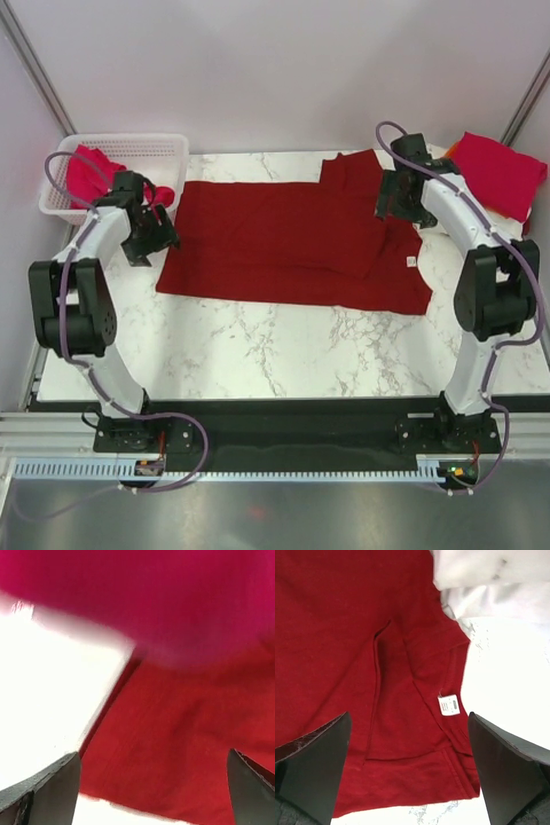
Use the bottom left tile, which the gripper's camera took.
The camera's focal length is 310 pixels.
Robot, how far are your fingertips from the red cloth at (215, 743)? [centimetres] It's 8 cm.
